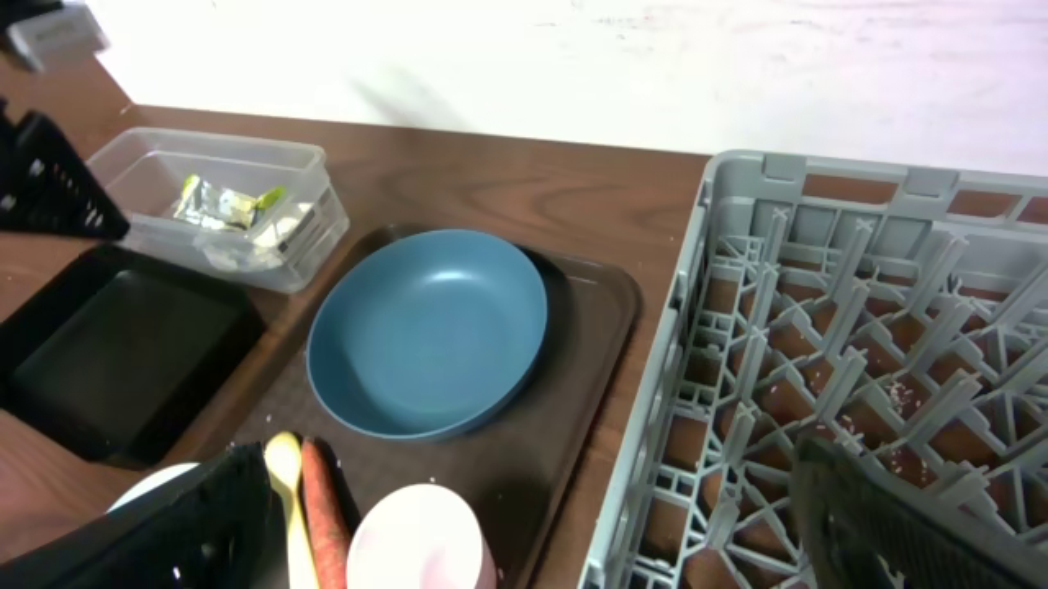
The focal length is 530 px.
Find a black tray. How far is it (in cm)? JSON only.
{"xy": [128, 337], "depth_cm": 55.6}
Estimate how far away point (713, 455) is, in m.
0.362
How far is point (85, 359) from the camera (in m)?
0.550
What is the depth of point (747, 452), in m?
0.355
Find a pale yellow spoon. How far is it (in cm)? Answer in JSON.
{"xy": [282, 449], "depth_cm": 42.9}
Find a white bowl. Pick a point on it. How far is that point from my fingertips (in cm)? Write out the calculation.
Where the fingertips would meet: at (517, 487), depth ≈ 9.5 cm
White bowl: at (420, 547), depth ≈ 28.9 cm
Ahead = object depth − fingertip depth = 28.9 − 9.5 = 19.4 cm
Right of the fingertips ≈ -5.4 cm
Down from the fingertips ≈ 10.5 cm
Total distance = √(ahead² + right² + down²) = √(19.4² + (-5.4)² + 10.5²) = 22.7 cm
